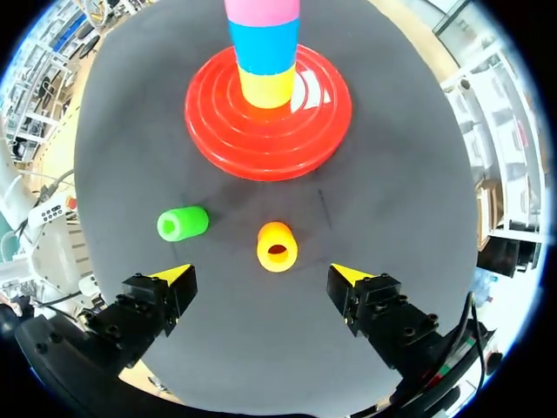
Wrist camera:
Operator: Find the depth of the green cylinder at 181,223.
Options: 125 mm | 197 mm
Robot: 125 mm
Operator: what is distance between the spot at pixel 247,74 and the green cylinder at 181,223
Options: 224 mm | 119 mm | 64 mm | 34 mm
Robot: 119 mm
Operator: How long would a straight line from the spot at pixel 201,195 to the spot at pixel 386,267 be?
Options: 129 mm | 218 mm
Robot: 218 mm
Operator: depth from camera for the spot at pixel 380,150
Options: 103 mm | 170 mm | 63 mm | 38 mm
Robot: 170 mm
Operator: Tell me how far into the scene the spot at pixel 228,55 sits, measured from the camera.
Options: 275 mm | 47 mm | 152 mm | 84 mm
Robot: 152 mm
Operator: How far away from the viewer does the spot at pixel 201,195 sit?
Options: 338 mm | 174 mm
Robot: 174 mm
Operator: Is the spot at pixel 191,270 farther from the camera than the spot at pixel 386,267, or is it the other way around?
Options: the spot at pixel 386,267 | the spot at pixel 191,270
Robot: the spot at pixel 386,267
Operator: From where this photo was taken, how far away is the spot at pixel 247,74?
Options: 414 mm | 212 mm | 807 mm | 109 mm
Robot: 109 mm
